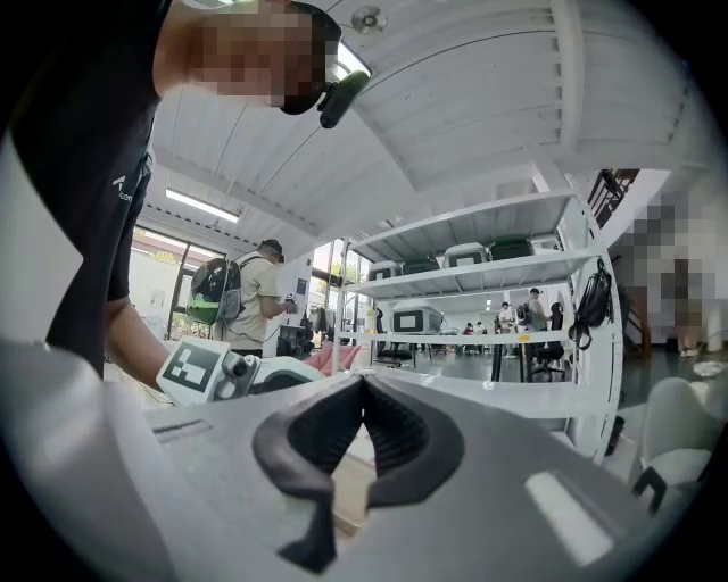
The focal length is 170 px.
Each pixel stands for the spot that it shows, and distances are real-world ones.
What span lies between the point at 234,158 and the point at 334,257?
3.891 m

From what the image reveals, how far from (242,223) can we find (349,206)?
250.7 cm

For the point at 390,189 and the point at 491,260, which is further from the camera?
the point at 390,189

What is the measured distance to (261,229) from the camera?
139.03 inches

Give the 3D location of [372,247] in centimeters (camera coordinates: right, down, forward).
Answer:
(8.3, -44.6, 181.5)

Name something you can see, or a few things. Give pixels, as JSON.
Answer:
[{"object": "backpack", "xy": [233, 298]}, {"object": "container", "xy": [349, 500]}]

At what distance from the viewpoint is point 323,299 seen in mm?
5577

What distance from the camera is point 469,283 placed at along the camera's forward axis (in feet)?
4.372

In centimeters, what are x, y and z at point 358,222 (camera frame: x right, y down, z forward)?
(-10.5, -118.2, 293.7)

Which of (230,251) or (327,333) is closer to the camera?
(230,251)

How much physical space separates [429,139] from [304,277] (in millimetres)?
4803

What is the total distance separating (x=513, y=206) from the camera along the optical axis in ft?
3.130

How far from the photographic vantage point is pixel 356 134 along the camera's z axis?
62.43 inches

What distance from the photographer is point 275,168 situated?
202.2cm

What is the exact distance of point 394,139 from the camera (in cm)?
160.1

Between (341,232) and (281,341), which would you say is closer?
(341,232)

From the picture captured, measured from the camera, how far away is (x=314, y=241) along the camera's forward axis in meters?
3.765

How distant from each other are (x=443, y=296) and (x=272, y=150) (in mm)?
2760
